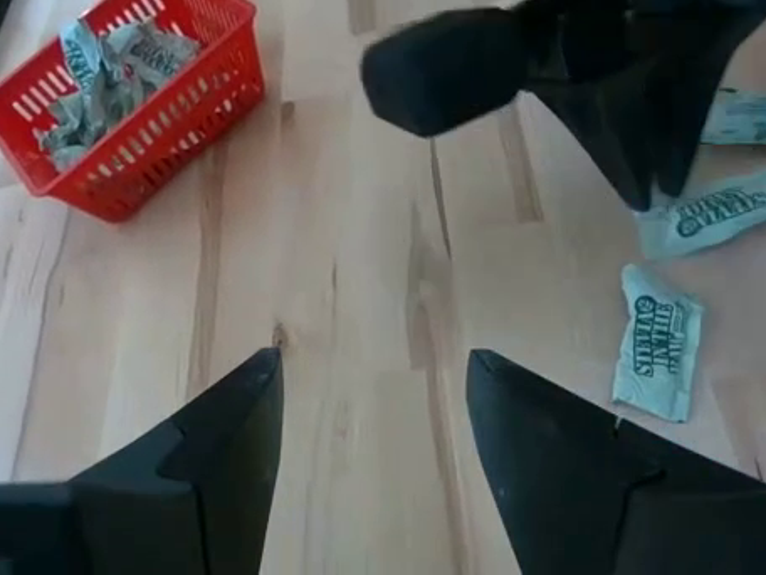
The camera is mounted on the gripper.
In terms of the image's left and right, which way does the packet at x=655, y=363 go to reach the red basket at x=200, y=103?
=> left
Image-space vertical direction needed to move the packet onto the red basket at x=200, y=103: up or down?
=> up
do the fingertips overshoot the packet when the gripper goes 2 in forward? (Y/N)
=> N
Which is true of the red basket at x=200, y=103 compared with the packet: it is farther from the camera, or it is closer to the camera?
=> farther
